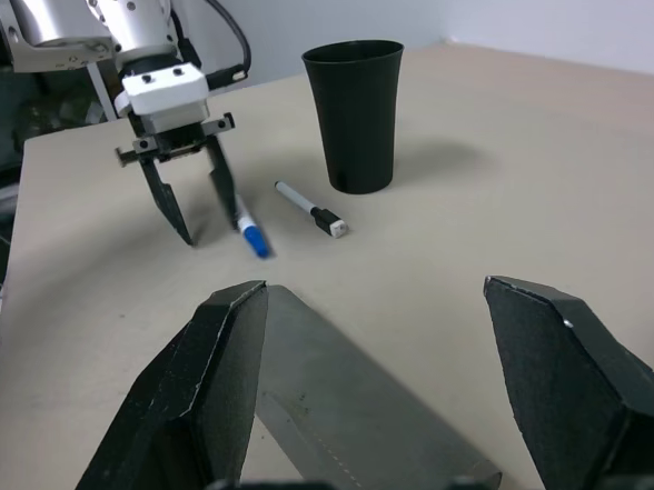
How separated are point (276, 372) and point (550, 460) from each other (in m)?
0.152

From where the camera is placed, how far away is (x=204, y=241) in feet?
1.136

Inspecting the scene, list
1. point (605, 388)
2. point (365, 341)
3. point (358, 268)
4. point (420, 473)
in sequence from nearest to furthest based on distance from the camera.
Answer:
1. point (605, 388)
2. point (420, 473)
3. point (365, 341)
4. point (358, 268)

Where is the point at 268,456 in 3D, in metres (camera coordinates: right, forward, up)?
(-0.026, 0.195, -0.095)

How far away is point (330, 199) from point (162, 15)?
0.605ft

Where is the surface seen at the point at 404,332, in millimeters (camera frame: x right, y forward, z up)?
(43, 245, -49)

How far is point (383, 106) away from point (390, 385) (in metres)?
0.221

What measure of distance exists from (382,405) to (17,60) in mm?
294

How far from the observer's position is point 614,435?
0.200ft

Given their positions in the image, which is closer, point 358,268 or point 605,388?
point 605,388

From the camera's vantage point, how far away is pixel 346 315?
0.857 feet

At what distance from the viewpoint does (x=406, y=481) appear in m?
0.160

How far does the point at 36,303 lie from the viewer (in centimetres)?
30.5

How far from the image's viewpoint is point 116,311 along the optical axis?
28.9 centimetres

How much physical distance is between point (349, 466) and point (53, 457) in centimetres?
14.5

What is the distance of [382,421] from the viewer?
0.185m

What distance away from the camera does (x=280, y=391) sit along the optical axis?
201 mm

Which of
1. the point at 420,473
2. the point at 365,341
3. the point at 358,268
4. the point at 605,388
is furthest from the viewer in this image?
the point at 358,268

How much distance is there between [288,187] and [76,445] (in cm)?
24.8

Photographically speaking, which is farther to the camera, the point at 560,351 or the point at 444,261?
the point at 444,261

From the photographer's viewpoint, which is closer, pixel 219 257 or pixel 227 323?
pixel 227 323

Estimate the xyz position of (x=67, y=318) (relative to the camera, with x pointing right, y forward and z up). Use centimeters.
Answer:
(-17.3, 28.9, -4.9)

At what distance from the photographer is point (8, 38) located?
0.258m
